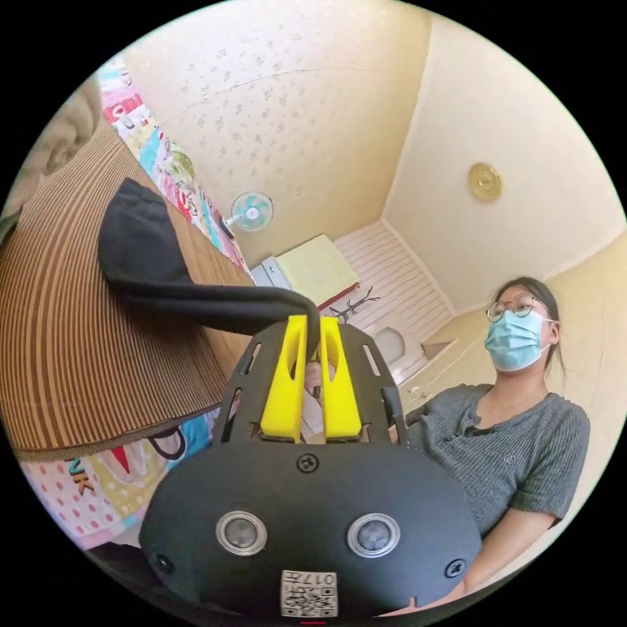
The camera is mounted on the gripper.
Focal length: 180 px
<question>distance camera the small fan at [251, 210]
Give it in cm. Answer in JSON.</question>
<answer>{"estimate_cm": 140.9}</answer>
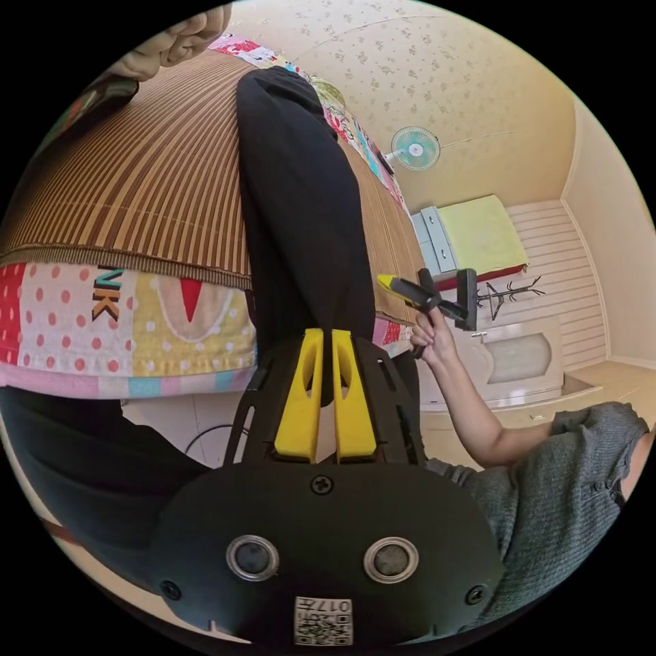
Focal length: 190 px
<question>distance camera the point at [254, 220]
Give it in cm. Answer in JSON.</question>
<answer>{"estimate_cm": 19.3}</answer>
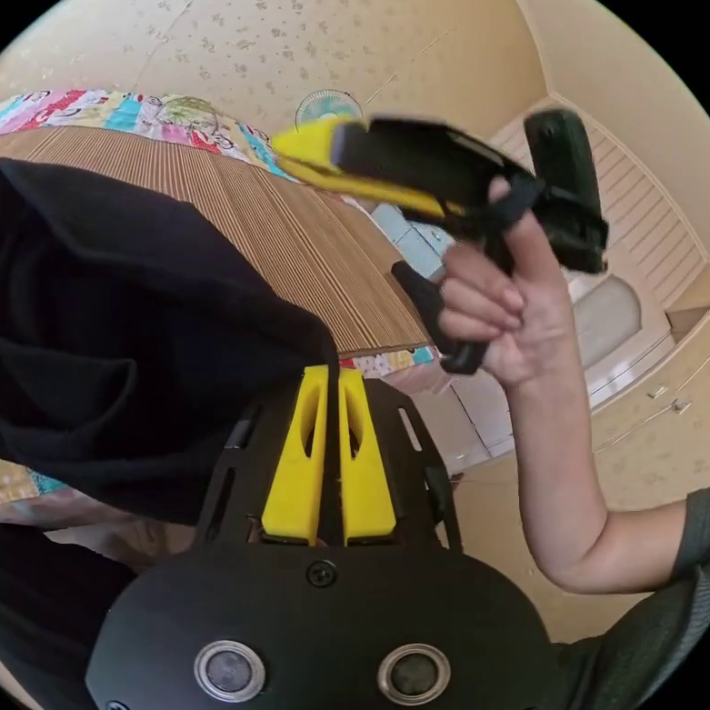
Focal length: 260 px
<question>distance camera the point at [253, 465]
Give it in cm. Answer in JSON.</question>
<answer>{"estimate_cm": 7.0}</answer>
